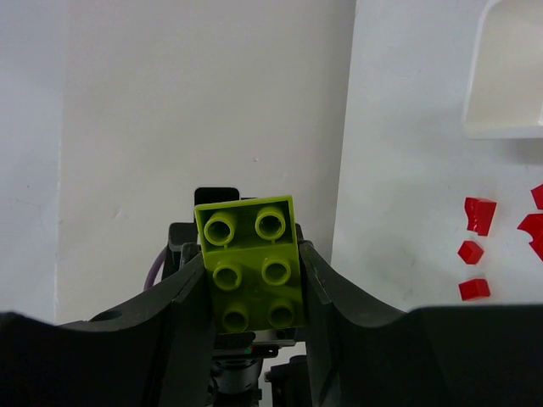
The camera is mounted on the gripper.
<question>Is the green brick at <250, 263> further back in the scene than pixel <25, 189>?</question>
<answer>No</answer>
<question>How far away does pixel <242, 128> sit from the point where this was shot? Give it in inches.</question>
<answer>27.5 inches</answer>
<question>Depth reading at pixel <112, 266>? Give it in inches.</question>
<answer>26.6 inches</answer>
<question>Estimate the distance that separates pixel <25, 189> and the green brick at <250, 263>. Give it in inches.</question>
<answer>28.2 inches</answer>
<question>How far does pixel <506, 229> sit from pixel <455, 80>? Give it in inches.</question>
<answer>6.7 inches</answer>
